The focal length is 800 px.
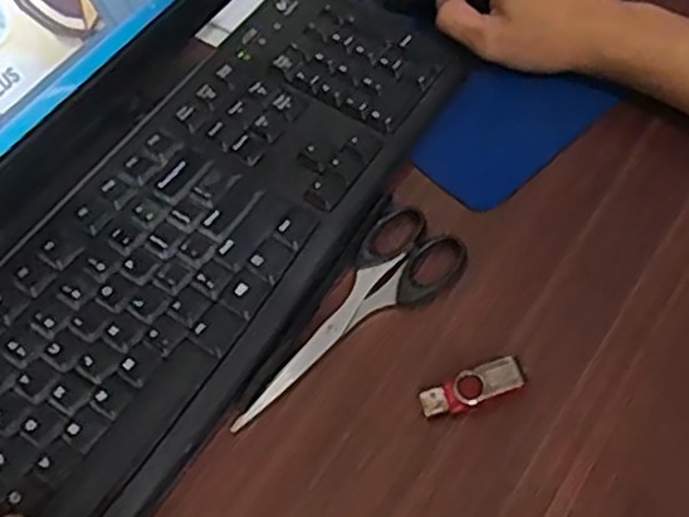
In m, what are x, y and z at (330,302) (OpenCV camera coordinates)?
(-0.007, 0.024, 0.451)

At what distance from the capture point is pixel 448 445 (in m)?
0.401

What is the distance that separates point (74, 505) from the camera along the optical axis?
41.2 cm

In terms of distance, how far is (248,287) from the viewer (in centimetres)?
44.8

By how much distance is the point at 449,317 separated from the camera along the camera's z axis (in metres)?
0.437

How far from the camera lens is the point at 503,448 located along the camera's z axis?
0.395 metres

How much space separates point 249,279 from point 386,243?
0.258 feet

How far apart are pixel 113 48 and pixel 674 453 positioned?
36.0cm

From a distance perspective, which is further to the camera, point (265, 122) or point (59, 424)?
point (265, 122)

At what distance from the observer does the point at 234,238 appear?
1.516 feet

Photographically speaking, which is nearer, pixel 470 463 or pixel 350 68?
pixel 470 463

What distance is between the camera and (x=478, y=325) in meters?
0.433

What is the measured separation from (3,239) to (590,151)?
36.0 centimetres

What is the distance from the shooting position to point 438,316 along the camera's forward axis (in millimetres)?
439

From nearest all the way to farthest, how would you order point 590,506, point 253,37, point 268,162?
point 590,506, point 268,162, point 253,37

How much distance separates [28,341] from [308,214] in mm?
158

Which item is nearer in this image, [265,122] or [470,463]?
[470,463]

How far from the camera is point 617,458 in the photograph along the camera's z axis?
38.9 cm

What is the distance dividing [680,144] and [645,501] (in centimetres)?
21.1

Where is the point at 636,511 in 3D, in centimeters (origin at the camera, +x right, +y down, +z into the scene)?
(13.9, 12.0, 37.7)

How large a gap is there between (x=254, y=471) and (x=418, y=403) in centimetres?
8.6

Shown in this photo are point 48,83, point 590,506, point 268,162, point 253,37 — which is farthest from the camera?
point 253,37

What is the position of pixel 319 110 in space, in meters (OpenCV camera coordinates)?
(-0.014, -0.093, 0.500)
